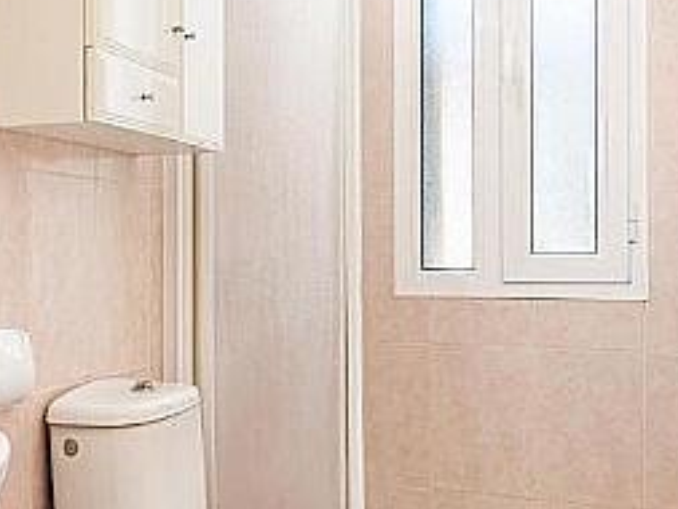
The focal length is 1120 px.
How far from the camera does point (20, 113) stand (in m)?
1.75

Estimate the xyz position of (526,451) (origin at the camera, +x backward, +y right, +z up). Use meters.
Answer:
(-3.10, 0.49, -0.52)

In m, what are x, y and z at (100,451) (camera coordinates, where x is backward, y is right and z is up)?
(-1.94, -0.42, -0.35)

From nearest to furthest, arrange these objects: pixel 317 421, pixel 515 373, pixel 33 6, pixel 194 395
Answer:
pixel 33 6, pixel 194 395, pixel 317 421, pixel 515 373

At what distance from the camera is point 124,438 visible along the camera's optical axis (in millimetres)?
1958

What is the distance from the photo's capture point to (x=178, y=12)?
207 centimetres

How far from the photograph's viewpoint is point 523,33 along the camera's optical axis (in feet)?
9.82

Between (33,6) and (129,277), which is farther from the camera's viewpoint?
(129,277)

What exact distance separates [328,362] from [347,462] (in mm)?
234

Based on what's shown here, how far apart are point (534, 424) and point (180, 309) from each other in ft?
3.51

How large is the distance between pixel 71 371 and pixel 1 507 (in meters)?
0.32

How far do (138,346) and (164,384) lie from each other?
0.12 meters

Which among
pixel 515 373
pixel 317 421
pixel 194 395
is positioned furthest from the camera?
pixel 515 373

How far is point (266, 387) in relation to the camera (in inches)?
103

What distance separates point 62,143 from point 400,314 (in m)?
1.35

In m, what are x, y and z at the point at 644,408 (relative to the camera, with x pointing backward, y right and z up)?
(-3.02, 0.76, -0.39)

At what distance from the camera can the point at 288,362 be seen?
2.62m

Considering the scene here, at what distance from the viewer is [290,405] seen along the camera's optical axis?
103 inches

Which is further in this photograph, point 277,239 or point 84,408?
point 277,239

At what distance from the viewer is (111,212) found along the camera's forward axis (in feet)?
7.34

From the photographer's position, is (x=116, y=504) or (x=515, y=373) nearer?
(x=116, y=504)

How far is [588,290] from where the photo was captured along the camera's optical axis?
9.86 feet

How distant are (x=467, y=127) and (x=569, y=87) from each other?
27cm
